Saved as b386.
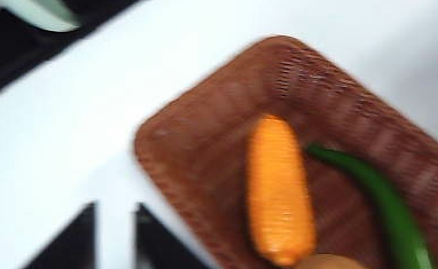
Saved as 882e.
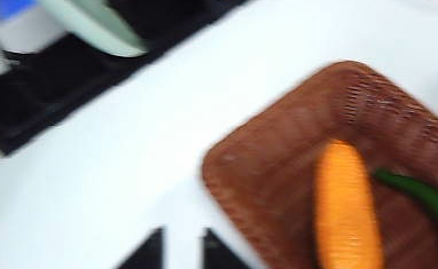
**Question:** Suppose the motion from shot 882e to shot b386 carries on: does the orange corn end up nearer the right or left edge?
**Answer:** Left.

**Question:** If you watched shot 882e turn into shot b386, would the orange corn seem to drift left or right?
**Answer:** Left.

